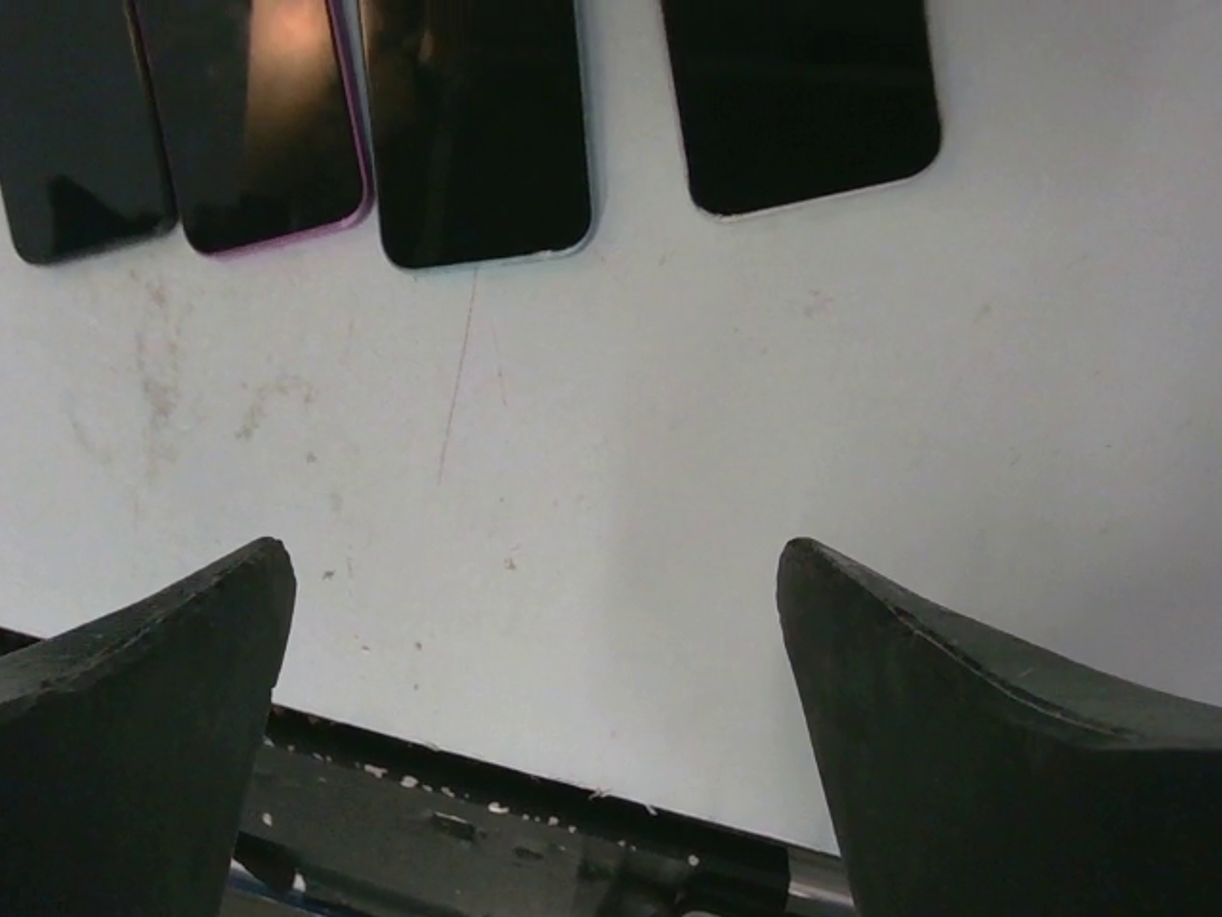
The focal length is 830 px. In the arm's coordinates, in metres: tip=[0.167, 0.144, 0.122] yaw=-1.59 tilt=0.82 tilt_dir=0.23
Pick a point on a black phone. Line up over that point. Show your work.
Black phone: at (806, 104)
Where the gripper would land: (632, 481)
Gap right in the image ≈ 0.051 m
Gap up in the image ≈ 0.109 m
Image right, in the arm's axes = (cos(yaw), sin(yaw)) = (cos(-1.59), sin(-1.59)) = (-0.019, -1.000)
Image up, in the arm's axes = (-sin(yaw), cos(yaw)) = (1.000, -0.019)
Move = gap right * image right + gap up * image up = 0.051 * (-0.019, -1.000) + 0.109 * (1.000, -0.019) = (0.108, -0.053) m
Target = tip + move = (0.167, 0.144) + (0.108, -0.053) = (0.275, 0.091) m
Distance to move = sqrt(0.108^2 + (-0.053)^2) = 0.120 m
Lined up before the move (within 0.02 m)? 0.120 >= 0.02, so no
